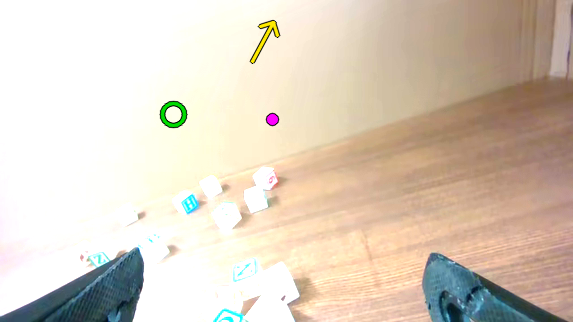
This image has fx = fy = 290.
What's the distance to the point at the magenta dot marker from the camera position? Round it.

About 0.60 meters.

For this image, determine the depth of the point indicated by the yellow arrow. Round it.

About 0.52 meters.

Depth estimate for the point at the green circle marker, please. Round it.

About 0.58 meters.

